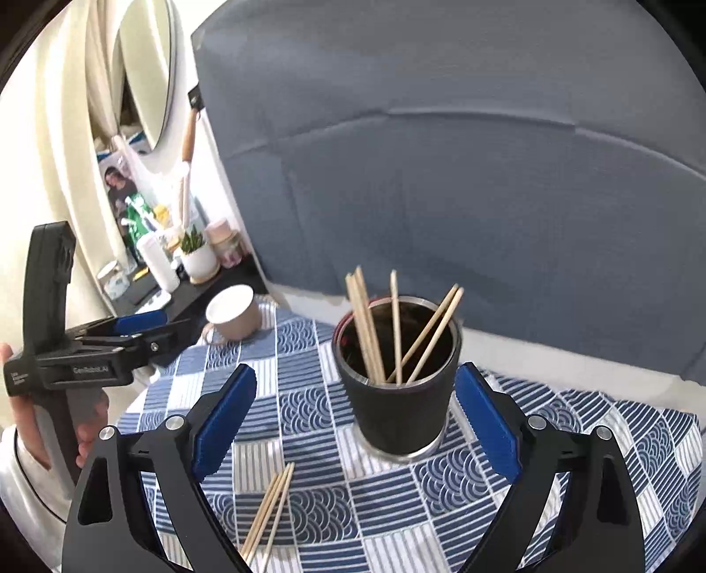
1. From the camera's viewpoint, is the surface at (424, 281) closer in than the surface at (140, 271)?
yes
2. Next, the distance between the surface at (346, 83) and the surface at (424, 281). (in mm) Answer in a sentence.
It's about 292 mm.
3. How much extra distance from the camera does the surface at (215, 339) have compared with the surface at (224, 128)? (in mm) Answer in a sentence.
The surface at (215, 339) is 90 mm farther back.
4. How far away does the surface at (346, 83) sit from the point where this was shot? (in mm) Tell me briefly.
Looks like 253 mm.
5. How far apart, point to point, are the surface at (340, 385) and the surface at (224, 128)? (in mm) Tell me briefly.
Somewhere around 495 mm.
6. Answer this for the image: the surface at (340, 385) closer to the camera than the surface at (238, 333)?
yes
7. what's the real distance the surface at (140, 271) to the surface at (238, 333)
(in mm) Answer in a sentence.
My estimate is 568 mm.
